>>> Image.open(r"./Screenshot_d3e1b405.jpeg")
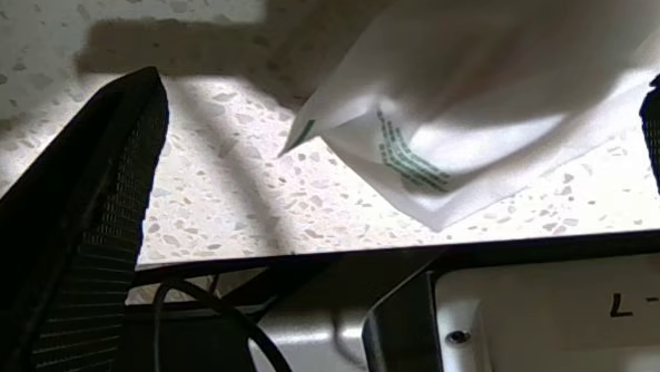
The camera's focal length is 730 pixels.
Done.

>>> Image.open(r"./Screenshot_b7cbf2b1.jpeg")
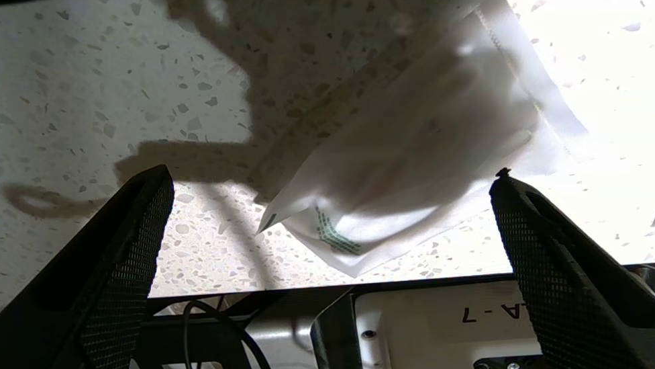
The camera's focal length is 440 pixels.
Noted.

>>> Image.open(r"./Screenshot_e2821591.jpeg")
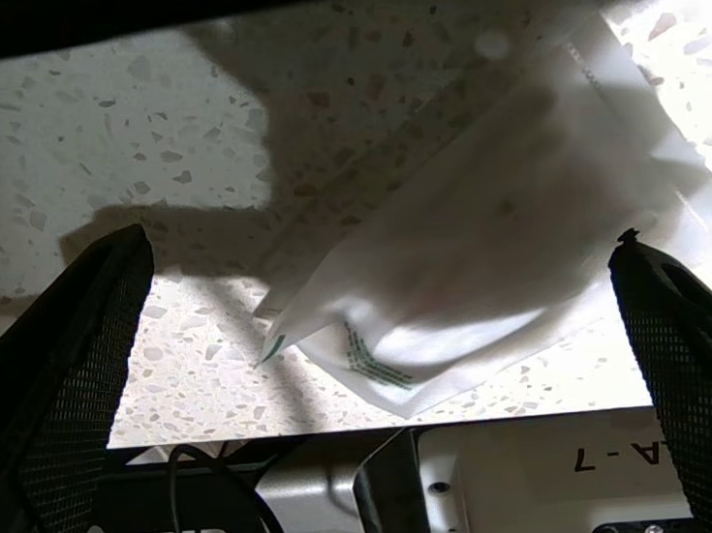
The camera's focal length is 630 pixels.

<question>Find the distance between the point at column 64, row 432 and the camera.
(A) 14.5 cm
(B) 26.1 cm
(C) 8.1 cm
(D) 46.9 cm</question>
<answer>(C)</answer>
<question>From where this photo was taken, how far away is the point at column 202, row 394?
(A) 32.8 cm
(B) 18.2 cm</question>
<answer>(B)</answer>
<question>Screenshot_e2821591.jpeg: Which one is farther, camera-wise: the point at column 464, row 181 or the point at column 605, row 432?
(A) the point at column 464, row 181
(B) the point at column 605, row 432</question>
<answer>(B)</answer>
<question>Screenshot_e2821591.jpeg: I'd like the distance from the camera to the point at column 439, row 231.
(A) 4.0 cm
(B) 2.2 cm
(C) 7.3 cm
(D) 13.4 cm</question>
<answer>(D)</answer>
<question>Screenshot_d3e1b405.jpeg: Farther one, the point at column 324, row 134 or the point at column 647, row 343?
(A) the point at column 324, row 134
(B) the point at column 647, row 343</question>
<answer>(B)</answer>
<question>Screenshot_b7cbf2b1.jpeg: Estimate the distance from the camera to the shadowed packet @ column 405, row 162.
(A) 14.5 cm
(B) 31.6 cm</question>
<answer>(A)</answer>
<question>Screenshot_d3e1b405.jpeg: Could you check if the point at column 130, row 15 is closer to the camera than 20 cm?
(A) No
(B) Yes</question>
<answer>(B)</answer>
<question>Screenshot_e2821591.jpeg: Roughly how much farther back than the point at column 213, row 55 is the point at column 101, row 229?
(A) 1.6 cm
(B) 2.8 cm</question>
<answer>(B)</answer>
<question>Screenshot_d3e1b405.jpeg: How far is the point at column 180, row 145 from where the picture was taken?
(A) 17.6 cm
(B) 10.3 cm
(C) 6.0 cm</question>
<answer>(A)</answer>
